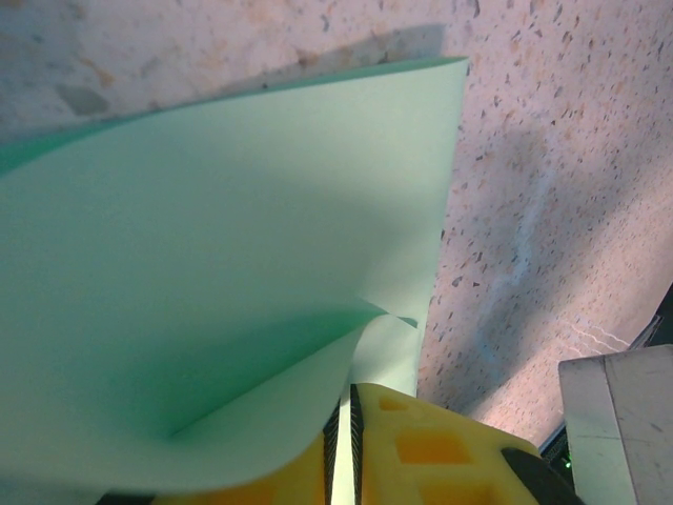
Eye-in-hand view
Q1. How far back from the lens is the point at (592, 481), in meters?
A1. Approx. 0.071 meters

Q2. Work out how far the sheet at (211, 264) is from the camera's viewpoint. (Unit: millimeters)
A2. Approx. 57 millimeters

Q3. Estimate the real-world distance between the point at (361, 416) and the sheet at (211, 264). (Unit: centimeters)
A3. Approx. 3.9 centimeters

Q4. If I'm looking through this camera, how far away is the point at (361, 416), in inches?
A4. Approx. 2.9 inches

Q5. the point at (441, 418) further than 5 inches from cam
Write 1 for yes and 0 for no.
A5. 0

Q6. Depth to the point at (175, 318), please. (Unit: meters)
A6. Approx. 0.057 meters

